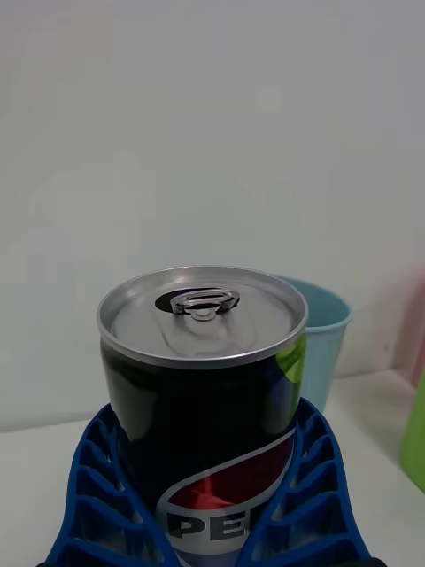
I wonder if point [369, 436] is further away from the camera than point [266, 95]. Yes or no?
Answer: yes
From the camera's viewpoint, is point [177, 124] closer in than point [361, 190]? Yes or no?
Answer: yes
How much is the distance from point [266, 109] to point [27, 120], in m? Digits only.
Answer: 0.270
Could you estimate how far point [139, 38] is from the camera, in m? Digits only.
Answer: 0.357
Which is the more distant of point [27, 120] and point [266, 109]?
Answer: point [266, 109]
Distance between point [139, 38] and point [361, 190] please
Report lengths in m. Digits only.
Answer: 0.355
